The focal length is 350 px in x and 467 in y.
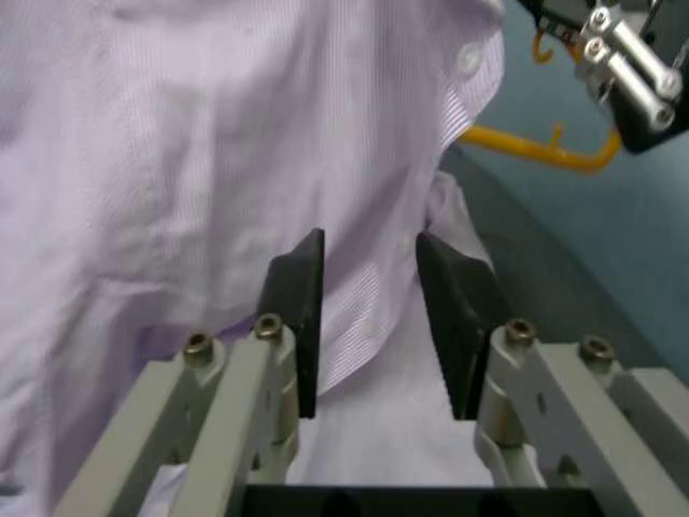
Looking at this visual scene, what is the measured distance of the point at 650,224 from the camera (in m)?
0.412

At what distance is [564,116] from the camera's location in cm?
47.9

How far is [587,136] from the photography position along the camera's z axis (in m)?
0.460

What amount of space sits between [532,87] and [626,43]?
0.316 meters

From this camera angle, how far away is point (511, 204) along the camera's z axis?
552 mm

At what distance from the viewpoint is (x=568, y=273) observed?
47.6 centimetres

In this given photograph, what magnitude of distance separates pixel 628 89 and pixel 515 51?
1.118 feet

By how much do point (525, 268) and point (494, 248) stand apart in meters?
0.045

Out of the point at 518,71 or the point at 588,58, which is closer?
the point at 588,58

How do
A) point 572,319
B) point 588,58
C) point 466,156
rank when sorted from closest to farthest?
1. point 588,58
2. point 572,319
3. point 466,156

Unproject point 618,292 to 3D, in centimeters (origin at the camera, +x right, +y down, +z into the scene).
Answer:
(36.7, 3.2, 45.6)

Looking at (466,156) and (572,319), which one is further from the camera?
(466,156)

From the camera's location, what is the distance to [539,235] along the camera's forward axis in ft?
1.698

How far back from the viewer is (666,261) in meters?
0.404

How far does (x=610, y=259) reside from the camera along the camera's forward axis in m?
0.459

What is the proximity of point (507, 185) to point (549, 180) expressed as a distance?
0.072 m

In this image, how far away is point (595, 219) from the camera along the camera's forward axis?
1.533ft

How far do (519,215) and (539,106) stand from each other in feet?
0.403

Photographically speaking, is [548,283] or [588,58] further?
[548,283]

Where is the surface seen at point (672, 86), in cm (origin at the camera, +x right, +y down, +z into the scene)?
(20.2, -7.9, 21.1)

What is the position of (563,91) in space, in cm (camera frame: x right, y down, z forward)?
(30.6, -17.4, 47.4)

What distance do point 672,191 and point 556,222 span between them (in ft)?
0.461

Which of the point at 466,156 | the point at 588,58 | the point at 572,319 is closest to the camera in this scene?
the point at 588,58
